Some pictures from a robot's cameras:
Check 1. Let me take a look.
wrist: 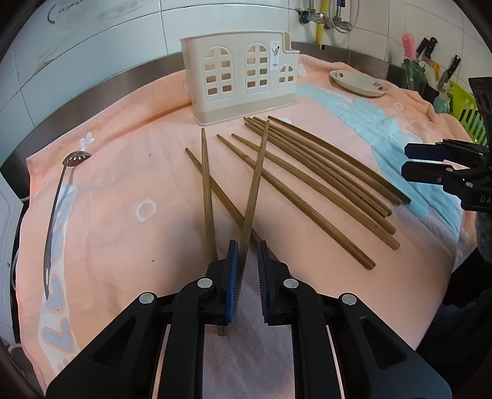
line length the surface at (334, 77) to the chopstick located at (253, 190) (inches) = 18.4
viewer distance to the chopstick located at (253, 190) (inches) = 7.2
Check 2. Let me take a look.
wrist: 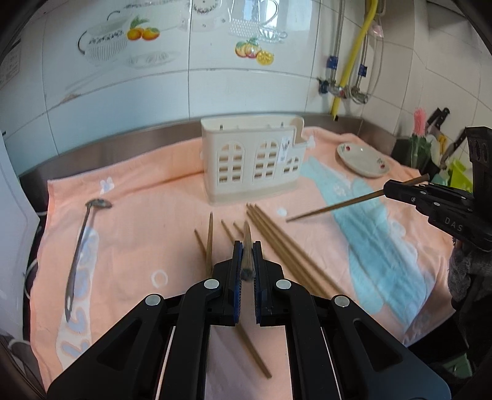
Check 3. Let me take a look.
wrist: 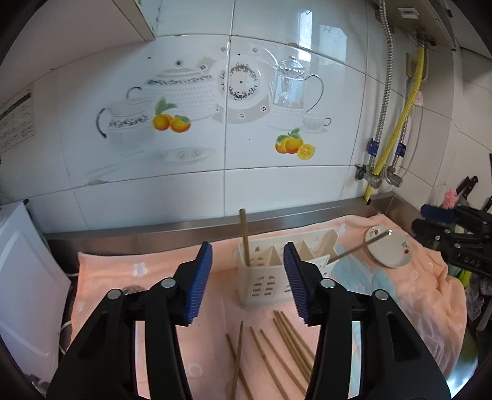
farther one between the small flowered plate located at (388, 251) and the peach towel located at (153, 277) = small flowered plate
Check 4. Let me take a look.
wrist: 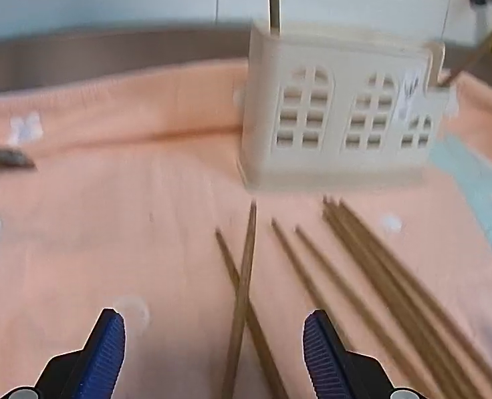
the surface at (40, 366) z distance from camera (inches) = 8.0
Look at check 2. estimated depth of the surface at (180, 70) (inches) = 11.7
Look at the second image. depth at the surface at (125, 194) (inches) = 12.8
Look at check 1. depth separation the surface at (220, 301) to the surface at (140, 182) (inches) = 5.2
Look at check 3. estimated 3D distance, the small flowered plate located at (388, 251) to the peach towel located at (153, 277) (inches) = 25.9
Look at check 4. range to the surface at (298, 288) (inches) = 10.9
